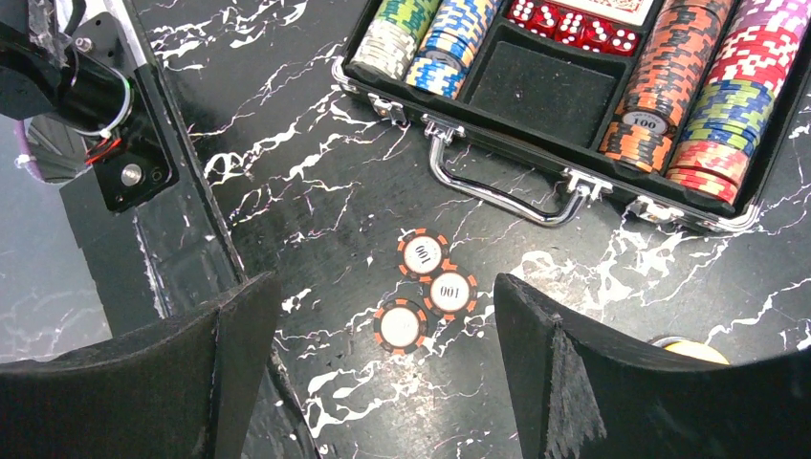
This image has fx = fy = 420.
(1) Is 30 centimeters more than the distance from the fingertips to the case handle seen at 507,195? Yes or no?
Solution: yes
(2) Is the loose chips seen at 448,292 rightward of where the gripper currently is? Yes or no?
Solution: yes
